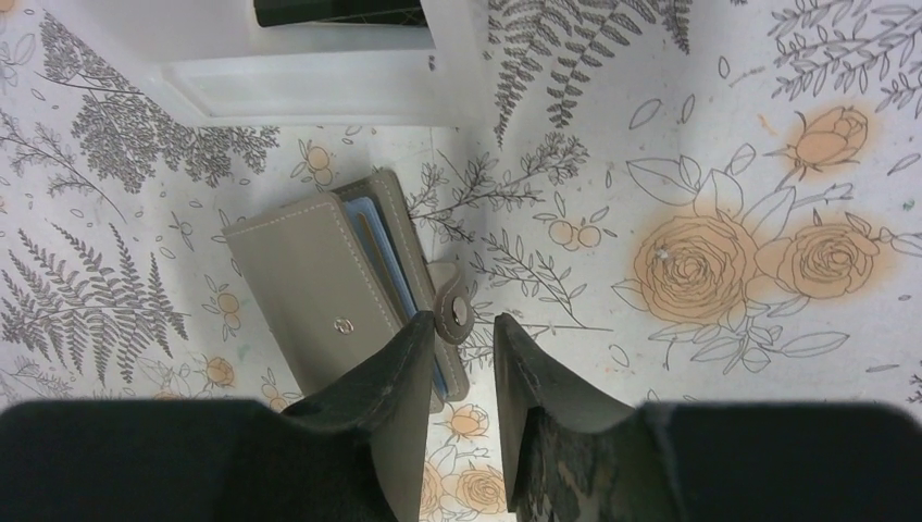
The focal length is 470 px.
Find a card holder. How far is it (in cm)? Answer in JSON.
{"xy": [331, 299], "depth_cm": 19.0}
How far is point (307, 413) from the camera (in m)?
0.072
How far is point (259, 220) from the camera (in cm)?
18.7
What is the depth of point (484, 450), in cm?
21.8
